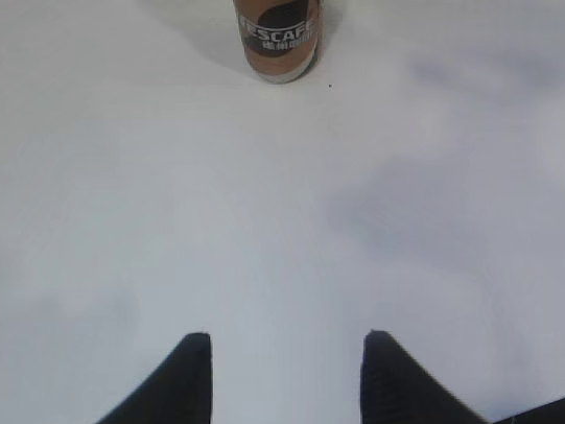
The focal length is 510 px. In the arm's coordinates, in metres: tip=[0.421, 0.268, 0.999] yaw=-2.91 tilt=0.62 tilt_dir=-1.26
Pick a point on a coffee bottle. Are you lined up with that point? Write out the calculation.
Coffee bottle: pixel (278, 36)
Where the gripper would land if lowered vertically: (299, 367)
Gap right in the picture ≈ -0.013 m
Gap up in the picture ≈ 0.202 m
Picture right, in the arm's axes = (cos(yaw), sin(yaw)) = (cos(-2.91), sin(-2.91)) = (-0.973, -0.230)
Picture up, in the arm's axes = (-sin(yaw), cos(yaw)) = (0.230, -0.973)
Move = gap right · picture right + gap up · picture up = -0.013 · (-0.973, -0.230) + 0.202 · (0.230, -0.973) = (0.059, -0.194) m
New position = tip + move = (0.421, 0.268) + (0.059, -0.194) = (0.480, 0.074) m
Distance to move = √(0.059² + (-0.194)²) = 0.203 m
Lined up (within 0.02 m)? 0.203 ≥ 0.02, so no
